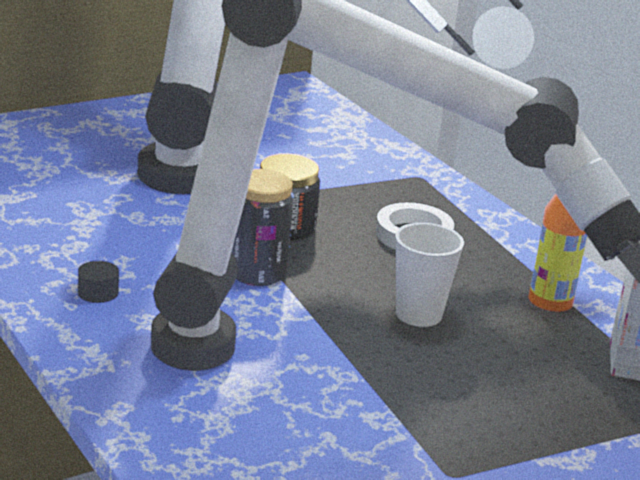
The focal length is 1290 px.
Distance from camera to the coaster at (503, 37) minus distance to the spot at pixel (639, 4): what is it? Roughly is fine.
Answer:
-3.8 meters
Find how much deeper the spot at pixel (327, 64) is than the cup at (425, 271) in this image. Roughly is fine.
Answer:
1.9 meters
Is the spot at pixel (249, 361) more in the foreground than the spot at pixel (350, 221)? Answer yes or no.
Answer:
yes
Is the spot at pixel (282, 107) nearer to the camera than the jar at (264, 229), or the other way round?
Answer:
the jar at (264, 229)
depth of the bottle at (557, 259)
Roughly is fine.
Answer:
1.6 meters
